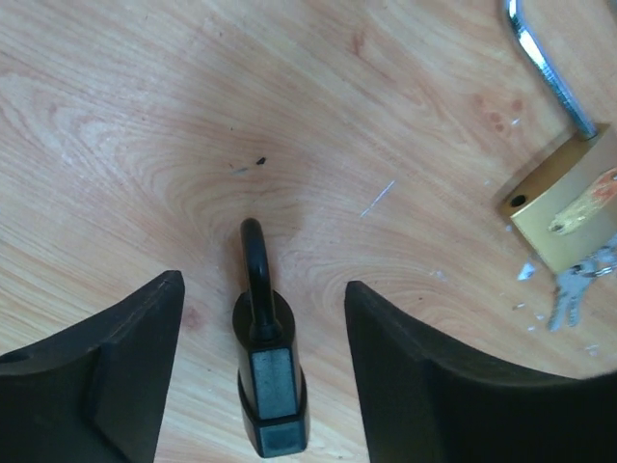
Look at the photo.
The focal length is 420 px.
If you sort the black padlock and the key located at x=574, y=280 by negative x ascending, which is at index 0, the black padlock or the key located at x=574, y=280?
the key
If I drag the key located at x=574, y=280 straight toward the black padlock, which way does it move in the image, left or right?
left
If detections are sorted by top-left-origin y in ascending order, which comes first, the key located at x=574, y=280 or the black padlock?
the key
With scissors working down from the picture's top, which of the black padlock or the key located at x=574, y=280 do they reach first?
the key
